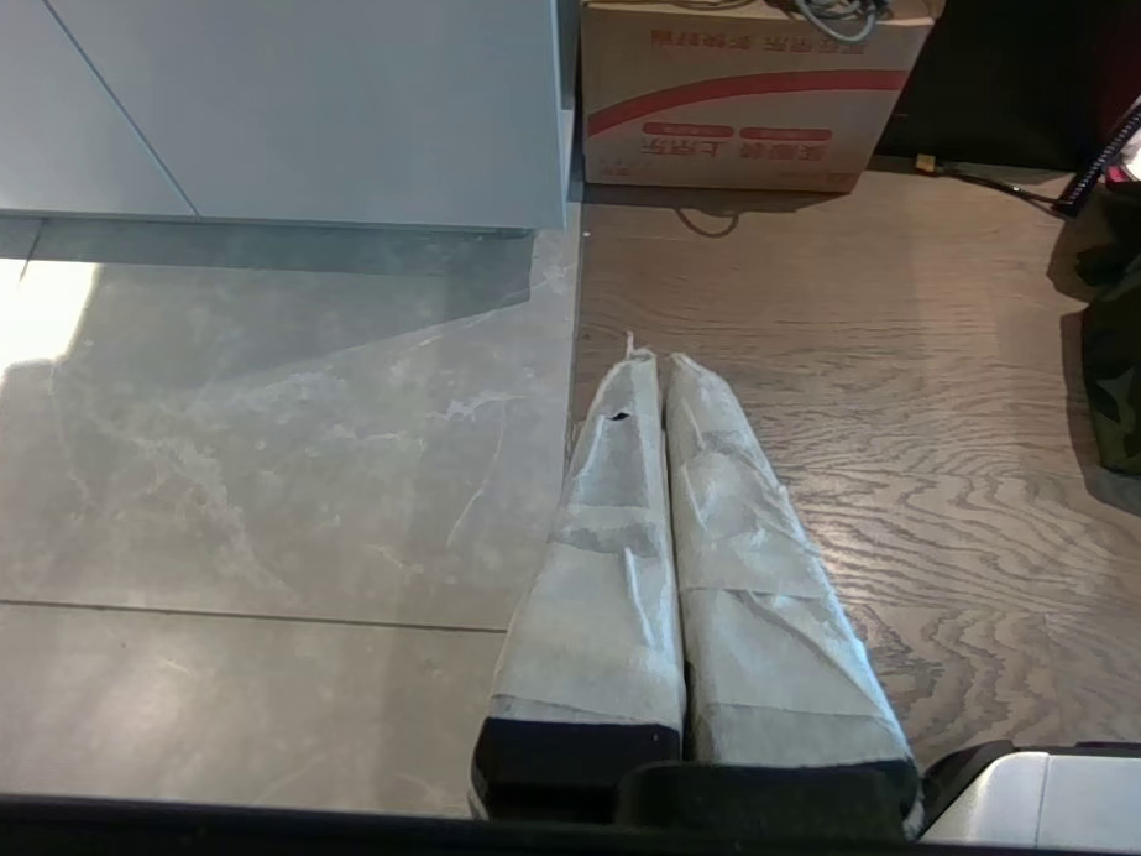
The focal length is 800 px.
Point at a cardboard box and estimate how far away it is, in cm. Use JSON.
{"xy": [733, 103], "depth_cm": 78.8}
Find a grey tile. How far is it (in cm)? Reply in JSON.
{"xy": [261, 443], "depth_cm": 78.7}
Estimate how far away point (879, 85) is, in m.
0.758
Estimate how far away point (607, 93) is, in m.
0.786
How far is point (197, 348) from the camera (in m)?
0.831
